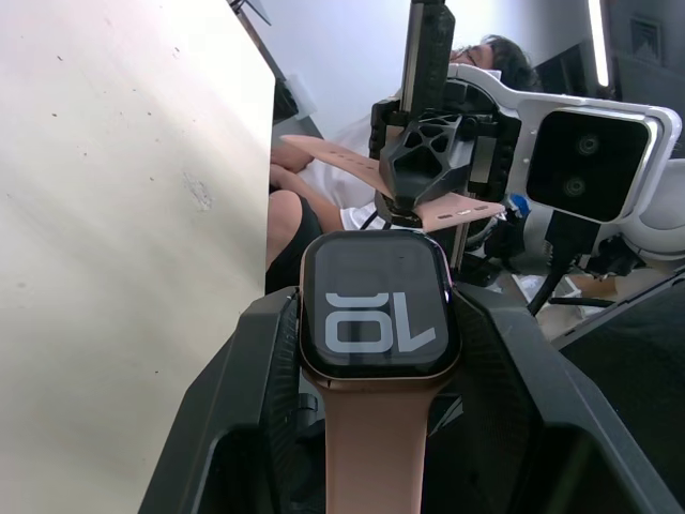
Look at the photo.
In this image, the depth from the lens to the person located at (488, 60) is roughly 93.6 cm.
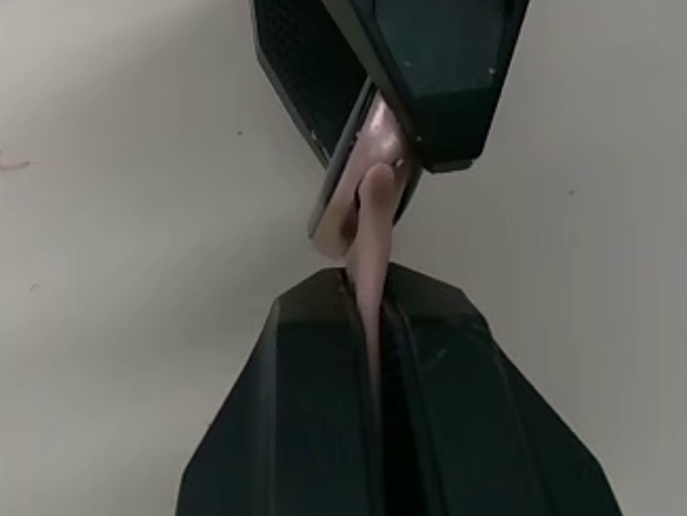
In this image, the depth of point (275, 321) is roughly 7.7 cm.
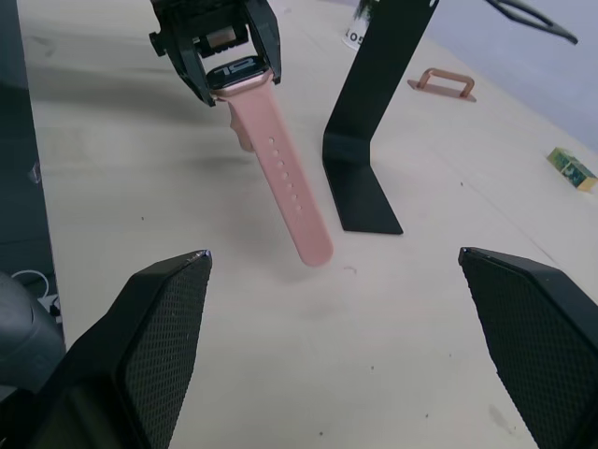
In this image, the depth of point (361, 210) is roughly 31.2 cm.
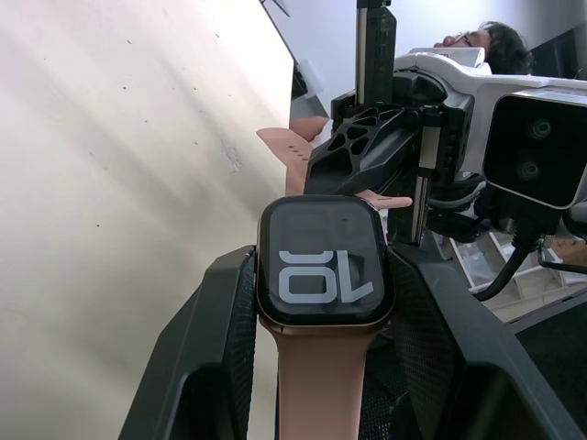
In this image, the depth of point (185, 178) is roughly 18.5 cm.
